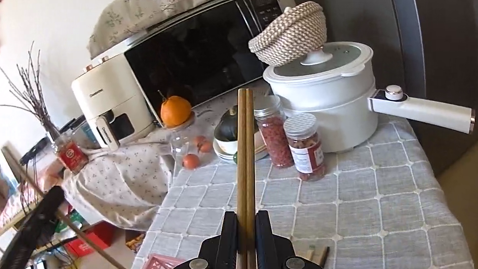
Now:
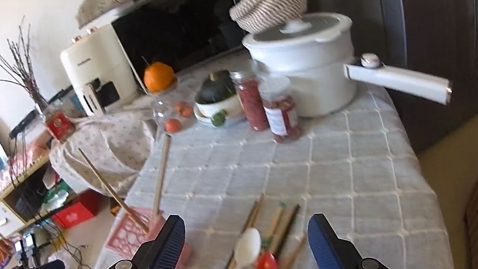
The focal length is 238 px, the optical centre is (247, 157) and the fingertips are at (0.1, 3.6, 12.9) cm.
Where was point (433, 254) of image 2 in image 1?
out of view
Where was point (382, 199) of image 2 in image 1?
[411, 236]
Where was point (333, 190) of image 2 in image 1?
[363, 230]
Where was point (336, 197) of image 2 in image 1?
[366, 237]
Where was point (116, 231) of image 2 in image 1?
[147, 268]
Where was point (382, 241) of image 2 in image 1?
out of view
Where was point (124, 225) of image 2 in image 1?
[152, 264]
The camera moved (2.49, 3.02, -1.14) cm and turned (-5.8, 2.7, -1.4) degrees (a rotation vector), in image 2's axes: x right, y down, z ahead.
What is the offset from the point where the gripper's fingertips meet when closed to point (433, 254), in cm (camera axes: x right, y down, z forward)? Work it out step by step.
Same point in image 1: out of view, so can't triangulate
Depth ~ 20.9 cm
Right of the camera ~ 23.1 cm
Down from the camera ~ 12.1 cm
Offset = (right, down, depth) - fingertips = (23.1, 12.1, 20.9) - (0.1, 3.6, 12.9) = (23.0, 8.5, 8.0) cm
Between the fingers? no
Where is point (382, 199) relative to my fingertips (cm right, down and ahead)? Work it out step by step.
Same point in image 1: (411, 236)
Lens distortion: too large to triangulate
Depth ~ 30.0 cm
Right of the camera ~ 19.4 cm
Down from the camera ~ 6.1 cm
Offset = (right, down, depth) - fingertips = (19.4, 6.1, 30.0) - (0.1, 3.6, 12.9) = (19.3, 2.5, 17.1) cm
Between the fingers? no
